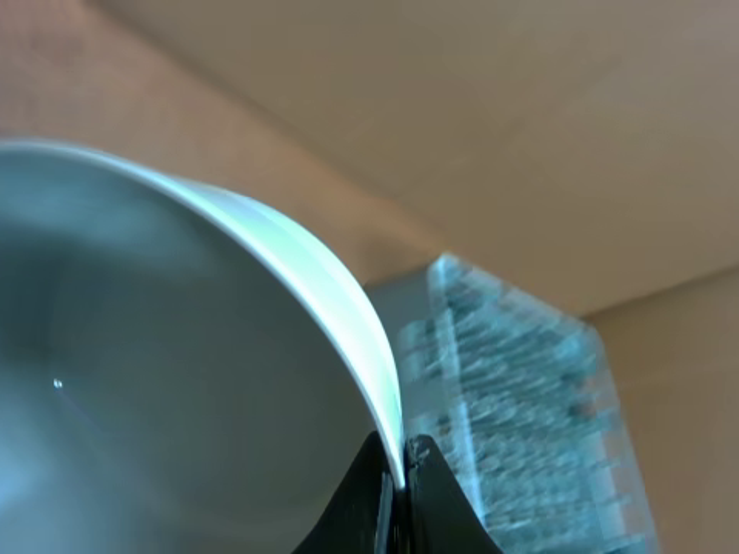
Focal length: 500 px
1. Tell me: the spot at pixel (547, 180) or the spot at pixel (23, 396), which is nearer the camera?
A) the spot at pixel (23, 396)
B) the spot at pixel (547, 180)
A) the spot at pixel (23, 396)
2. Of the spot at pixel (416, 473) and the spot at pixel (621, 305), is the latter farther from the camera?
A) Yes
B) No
A) Yes
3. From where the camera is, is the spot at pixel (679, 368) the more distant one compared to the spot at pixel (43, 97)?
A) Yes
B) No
A) Yes
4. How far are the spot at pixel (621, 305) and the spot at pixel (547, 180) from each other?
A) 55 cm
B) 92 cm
A) 55 cm
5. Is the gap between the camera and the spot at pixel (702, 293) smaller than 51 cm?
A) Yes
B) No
B) No
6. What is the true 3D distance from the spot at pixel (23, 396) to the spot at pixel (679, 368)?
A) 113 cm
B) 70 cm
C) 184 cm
A) 113 cm
